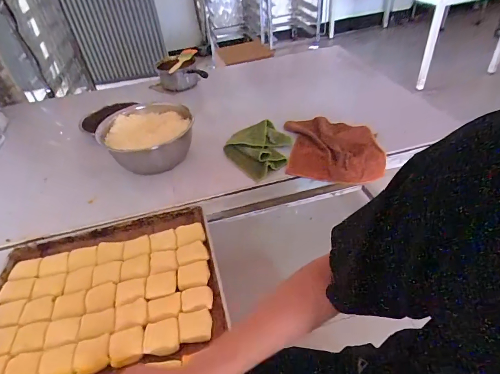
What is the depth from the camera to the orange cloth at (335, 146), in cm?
89.3
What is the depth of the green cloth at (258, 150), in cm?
86.8
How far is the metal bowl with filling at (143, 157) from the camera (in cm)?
87.8
